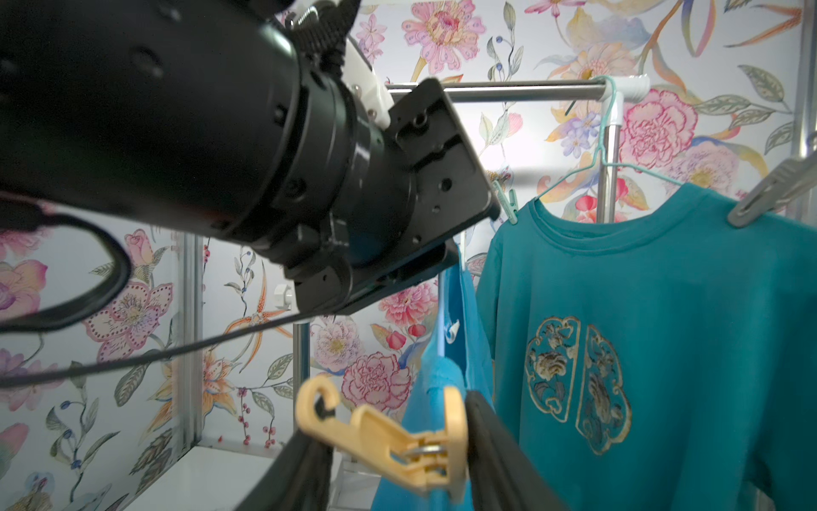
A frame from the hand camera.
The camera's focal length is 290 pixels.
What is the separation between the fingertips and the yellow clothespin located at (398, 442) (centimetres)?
1.0 cm
